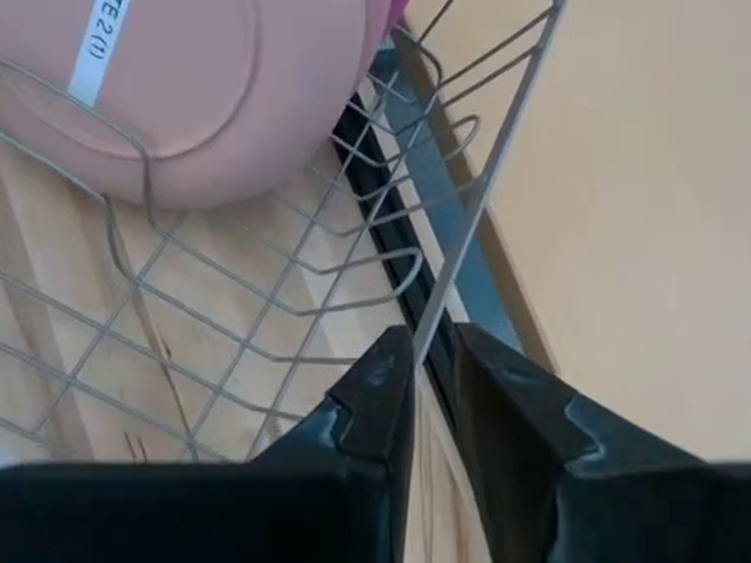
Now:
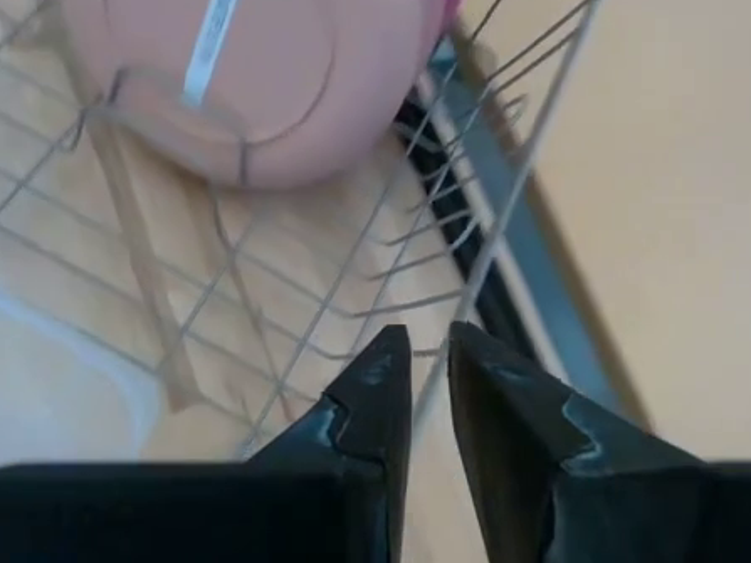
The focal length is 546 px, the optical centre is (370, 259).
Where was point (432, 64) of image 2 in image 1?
[374, 68]
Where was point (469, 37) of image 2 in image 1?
[415, 40]
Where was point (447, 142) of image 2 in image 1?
[389, 156]
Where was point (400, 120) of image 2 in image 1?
[337, 130]
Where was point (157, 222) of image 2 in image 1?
[40, 248]
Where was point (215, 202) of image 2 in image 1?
[113, 226]
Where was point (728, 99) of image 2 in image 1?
[671, 117]
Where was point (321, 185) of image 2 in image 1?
[245, 204]
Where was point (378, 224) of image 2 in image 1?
[310, 248]
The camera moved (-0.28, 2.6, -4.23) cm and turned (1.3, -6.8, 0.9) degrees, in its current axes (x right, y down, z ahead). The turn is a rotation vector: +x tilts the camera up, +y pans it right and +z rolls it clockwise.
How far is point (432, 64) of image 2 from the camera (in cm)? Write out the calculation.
In image 1: (374, 68)
Lens distortion: small
Without the rotation = (374, 68) rotated by (-1.3, 6.8, -0.9) degrees = (436, 80)
Parallax in y = 80 - 64 = 16 px
Pixels from centre = 80 - 259 = -179 px
Depth = (focal length × move down - pixels from centre × move ahead) / parallax = (546 × 2.6 - (-179) × (-4.23)) / 16 = (1419.6 - 757.17) / 16 = 662.43 / 16 = 41.4 cm
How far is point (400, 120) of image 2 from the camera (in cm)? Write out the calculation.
In image 1: (337, 130)
Lens distortion: small
Without the rotation = (337, 130) rotated by (-1.3, 6.8, -0.9) degrees = (400, 143)
Parallax in y = 143 - 120 = 23 px
Pixels from centre = 143 - 259 = -116 px
Depth = (focal length × move down - pixels from centre × move ahead) / parallax = (546 × 2.6 - (-116) × (-4.23)) / 23 = (1419.6 - 490.68) / 23 = 928.92 / 23 = 40.4 cm
